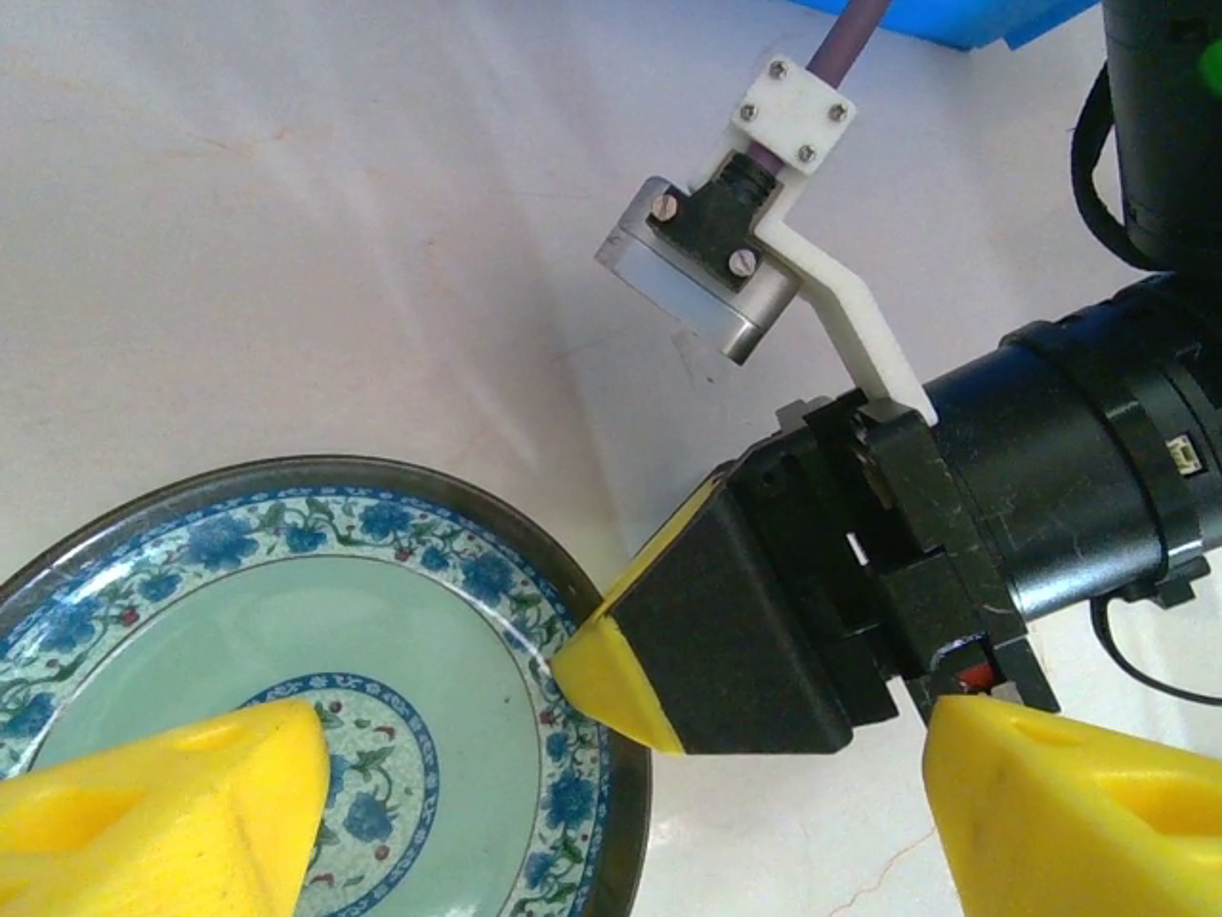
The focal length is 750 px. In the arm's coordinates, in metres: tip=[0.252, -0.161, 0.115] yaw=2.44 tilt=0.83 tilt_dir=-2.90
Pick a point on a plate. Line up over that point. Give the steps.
Plate: at (375, 591)
Spot straight below the gripper: (403, 679)
Offset right in the picture ≈ -0.008 m
Offset up in the picture ≈ 0.020 m
Picture right, in the arm's axes = (cos(yaw), sin(yaw)) = (cos(2.44), sin(2.44)) = (-0.764, 0.645)
Picture up, in the arm's axes = (-sin(yaw), cos(yaw)) = (-0.645, -0.764)
Move = offset right · picture right + offset up · picture up = -0.008 · (-0.764, 0.645) + 0.020 · (-0.645, -0.764) = (-0.007, -0.020) m
New position = tip + move = (0.252, -0.161) + (-0.007, -0.020) = (0.245, -0.181) m
Distance to move = √((-0.007)² + (-0.020)²) = 0.021 m
Already lined up (within 0.02 m)? 0.021 ≥ 0.02, so no
